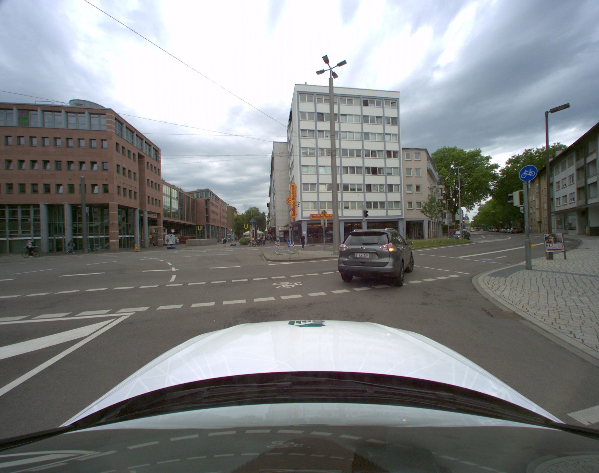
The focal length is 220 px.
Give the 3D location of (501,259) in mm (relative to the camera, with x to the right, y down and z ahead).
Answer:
(10714, 1286, 12114)

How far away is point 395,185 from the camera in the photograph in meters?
37.8

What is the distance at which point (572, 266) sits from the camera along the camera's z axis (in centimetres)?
855

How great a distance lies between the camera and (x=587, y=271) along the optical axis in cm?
751

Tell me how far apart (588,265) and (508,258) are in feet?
12.3

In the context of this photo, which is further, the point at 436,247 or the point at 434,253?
the point at 436,247

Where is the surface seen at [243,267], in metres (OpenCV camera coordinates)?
(-3.04, 1.61, 11.26)

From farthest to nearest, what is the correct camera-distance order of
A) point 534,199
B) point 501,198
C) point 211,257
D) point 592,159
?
1. point 501,198
2. point 534,199
3. point 592,159
4. point 211,257

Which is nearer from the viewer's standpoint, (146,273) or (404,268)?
(404,268)

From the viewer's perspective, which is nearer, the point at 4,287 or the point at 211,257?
the point at 4,287

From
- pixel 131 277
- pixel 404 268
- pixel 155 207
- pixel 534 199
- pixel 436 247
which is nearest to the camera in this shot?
pixel 404 268

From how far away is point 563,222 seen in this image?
123 feet

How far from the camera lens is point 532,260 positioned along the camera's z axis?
10.9m

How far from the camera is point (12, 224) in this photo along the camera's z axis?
30.2 metres

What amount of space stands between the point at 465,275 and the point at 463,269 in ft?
5.13

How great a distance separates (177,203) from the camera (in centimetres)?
6965

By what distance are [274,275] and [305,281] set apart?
1.84m

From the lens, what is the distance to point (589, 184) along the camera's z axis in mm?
29706

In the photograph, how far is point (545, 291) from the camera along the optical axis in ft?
18.1

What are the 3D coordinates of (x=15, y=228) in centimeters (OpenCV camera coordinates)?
(-3898, -96, 3035)

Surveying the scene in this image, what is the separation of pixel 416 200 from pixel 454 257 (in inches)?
1123

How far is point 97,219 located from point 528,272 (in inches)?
1846

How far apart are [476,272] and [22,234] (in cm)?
5001
